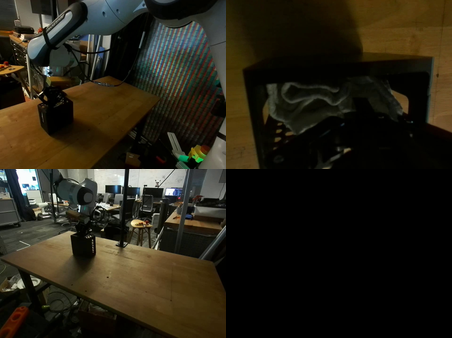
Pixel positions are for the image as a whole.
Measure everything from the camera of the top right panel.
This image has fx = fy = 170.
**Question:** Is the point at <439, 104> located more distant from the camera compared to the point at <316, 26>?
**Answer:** Yep

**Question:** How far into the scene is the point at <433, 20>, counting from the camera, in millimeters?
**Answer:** 270

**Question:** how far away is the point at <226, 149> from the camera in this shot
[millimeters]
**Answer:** 239

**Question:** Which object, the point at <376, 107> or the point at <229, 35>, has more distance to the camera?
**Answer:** point at <229, 35>

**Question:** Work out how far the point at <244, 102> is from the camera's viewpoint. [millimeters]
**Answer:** 230

